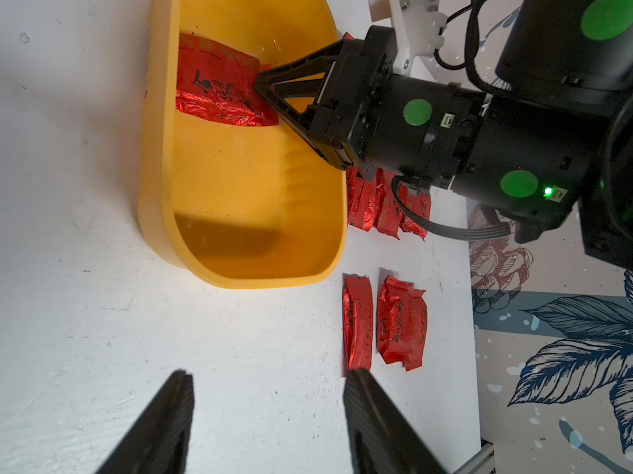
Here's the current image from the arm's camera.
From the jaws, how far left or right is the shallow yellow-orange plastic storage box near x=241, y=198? Left by 1.0 inches.
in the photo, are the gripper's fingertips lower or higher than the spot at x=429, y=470 Higher.
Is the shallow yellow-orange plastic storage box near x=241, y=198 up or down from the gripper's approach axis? Down.
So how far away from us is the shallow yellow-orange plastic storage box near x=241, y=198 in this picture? 10.3 inches.
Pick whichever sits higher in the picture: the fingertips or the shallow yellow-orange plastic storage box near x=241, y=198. The shallow yellow-orange plastic storage box near x=241, y=198.
